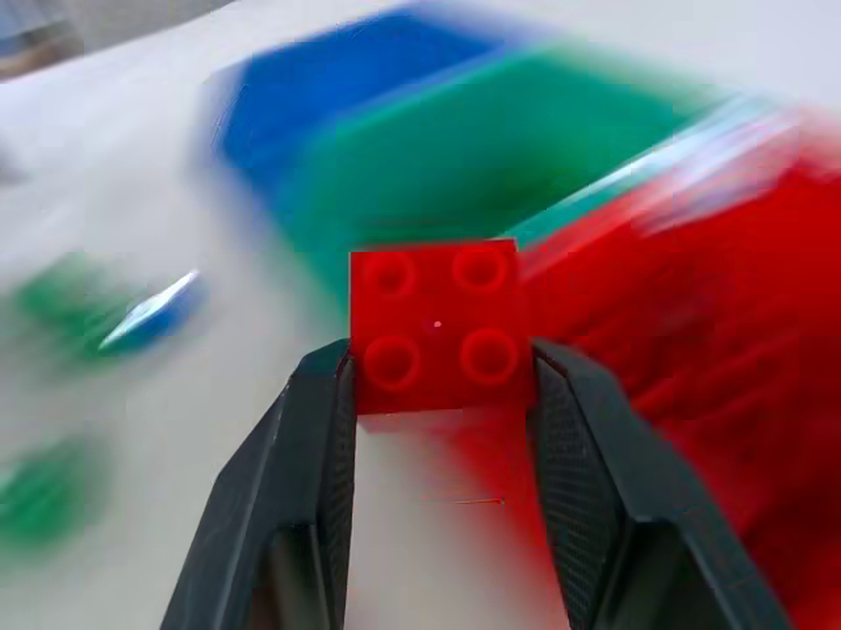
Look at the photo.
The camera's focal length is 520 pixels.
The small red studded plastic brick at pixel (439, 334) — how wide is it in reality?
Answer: About 3.1 cm, judging by the image.
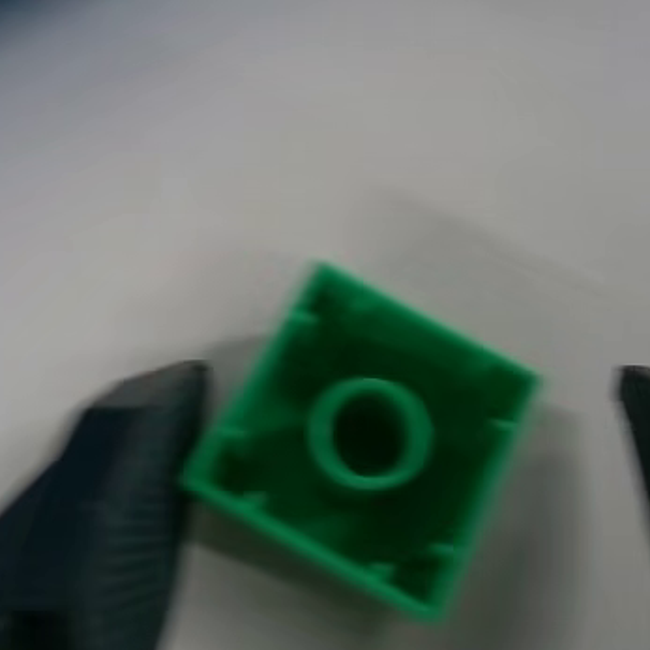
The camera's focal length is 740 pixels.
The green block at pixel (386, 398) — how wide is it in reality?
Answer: About 3.2 cm, judging by the image.
